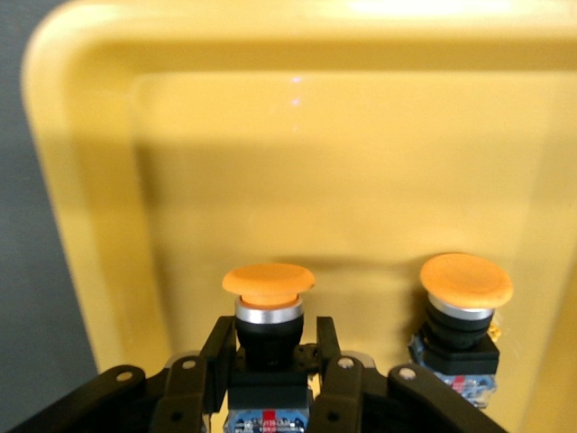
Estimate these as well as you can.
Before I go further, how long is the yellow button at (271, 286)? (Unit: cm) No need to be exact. roughly 4 centimetres
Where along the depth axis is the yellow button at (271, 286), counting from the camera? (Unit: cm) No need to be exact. roughly 14 centimetres
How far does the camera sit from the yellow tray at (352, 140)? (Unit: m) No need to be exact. roughly 0.16 metres
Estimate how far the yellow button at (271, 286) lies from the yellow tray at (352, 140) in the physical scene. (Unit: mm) roughly 74 millimetres
